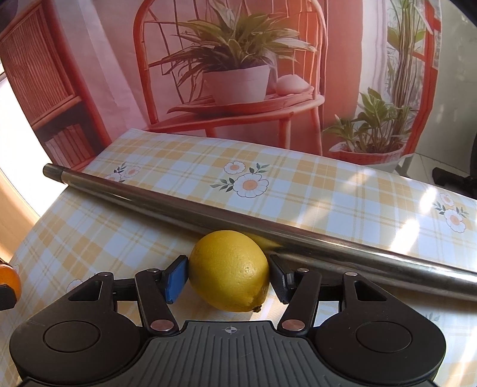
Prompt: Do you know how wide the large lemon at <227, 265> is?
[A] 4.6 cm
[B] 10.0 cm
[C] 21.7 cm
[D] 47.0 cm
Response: [A]

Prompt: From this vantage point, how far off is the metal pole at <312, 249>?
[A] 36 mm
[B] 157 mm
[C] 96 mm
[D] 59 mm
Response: [B]

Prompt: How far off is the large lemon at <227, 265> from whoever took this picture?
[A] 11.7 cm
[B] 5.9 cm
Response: [A]

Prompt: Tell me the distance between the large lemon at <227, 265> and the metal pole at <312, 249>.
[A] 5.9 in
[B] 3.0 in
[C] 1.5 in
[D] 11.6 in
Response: [B]

